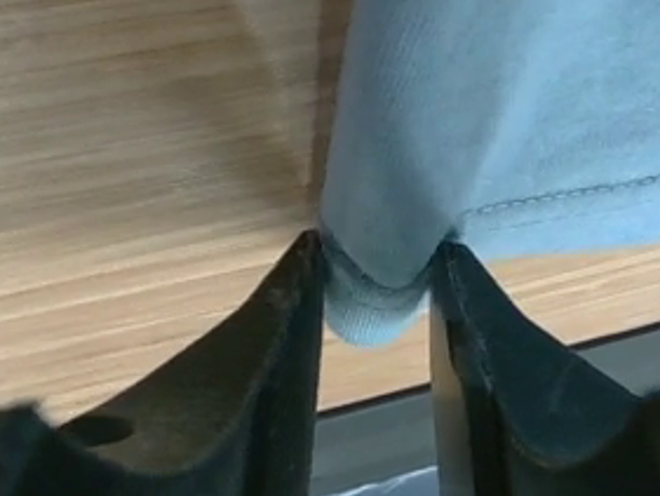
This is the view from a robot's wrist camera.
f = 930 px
> Tell me: point [132, 403] or point [367, 252], which is nearer the camera?
Options: point [367, 252] | point [132, 403]
point [132, 403]
> Which is nearer to us in this shot, point [10, 396] or point [456, 372]?
Options: point [10, 396] | point [456, 372]
point [456, 372]
> What distance separates point [355, 210] from the camera?
Options: 5.2 cm | 13.3 cm | 8.3 cm | 3.2 cm
13.3 cm
